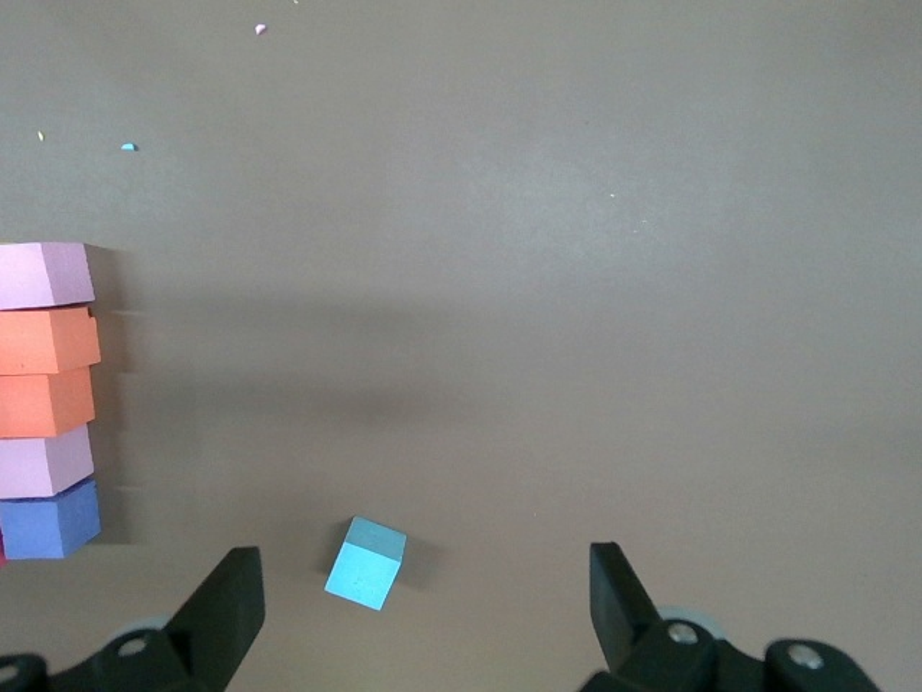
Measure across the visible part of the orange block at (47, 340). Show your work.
Real size ≈ 5.8 cm
Opposite edges: (46, 310), (50, 372)
Apparent size = √((50 − 46)² + (372 − 310)²) = 62 px
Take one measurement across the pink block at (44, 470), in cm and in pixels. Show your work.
Real size ≈ 5.8 cm
Opposite edges: (39, 439), (49, 496)
Apparent size = √((49 − 39)² + (496 − 439)²) = 58 px
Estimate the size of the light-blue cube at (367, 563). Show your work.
Real size ≈ 7.7 cm
Opposite edges: (352, 600), (382, 527)
Apparent size = √((382 − 352)² + (600 − 527)²) = 79 px
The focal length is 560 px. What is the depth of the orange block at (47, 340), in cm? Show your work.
Distance = focal length × real size ÷ apparent size = 560 × 5.8 ÷ 62 = 52.4 cm
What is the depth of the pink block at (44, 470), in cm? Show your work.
Distance = focal length × real size ÷ apparent size = 560 × 5.8 ÷ 58 = 56.0 cm
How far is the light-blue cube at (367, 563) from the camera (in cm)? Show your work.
Distance = focal length × real size ÷ apparent size = 560 × 7.7 ÷ 79 = 54.6 cm
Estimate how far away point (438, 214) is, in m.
0.557
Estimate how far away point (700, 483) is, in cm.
60.2
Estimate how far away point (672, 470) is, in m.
0.599
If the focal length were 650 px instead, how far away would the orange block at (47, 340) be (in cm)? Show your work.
Distance = focal length × real size ÷ apparent size = 650 × 5.8 ÷ 62 = 60.8 cm
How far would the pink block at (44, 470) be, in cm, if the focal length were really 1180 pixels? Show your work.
Distance = focal length × real size ÷ apparent size = 1180 × 5.8 ÷ 58 = 118.0 cm
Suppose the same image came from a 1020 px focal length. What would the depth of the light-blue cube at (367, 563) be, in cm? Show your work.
Distance = focal length × real size ÷ apparent size = 1020 × 7.7 ÷ 79 = 99.4 cm
